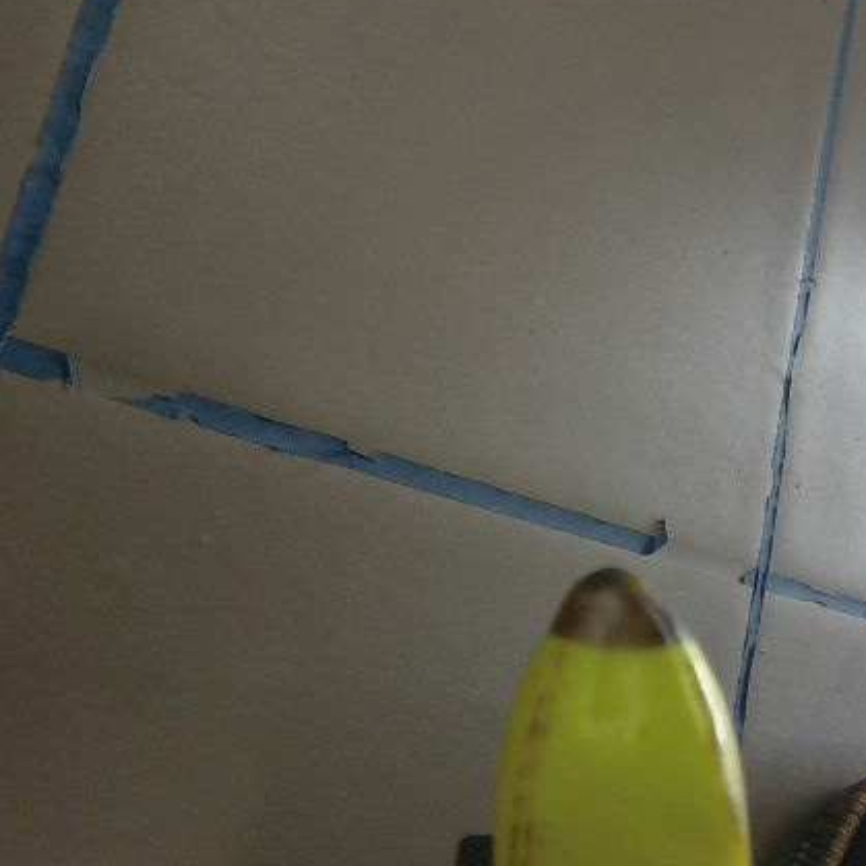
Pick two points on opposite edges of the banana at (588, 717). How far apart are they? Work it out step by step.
Actual size ≈ 4.4 cm
Edges: (511, 717), (728, 717)
Size in pixels = 728 − 511 = 217 px
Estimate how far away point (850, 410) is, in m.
0.59
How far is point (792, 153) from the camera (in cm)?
56.1
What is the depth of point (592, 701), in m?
0.18
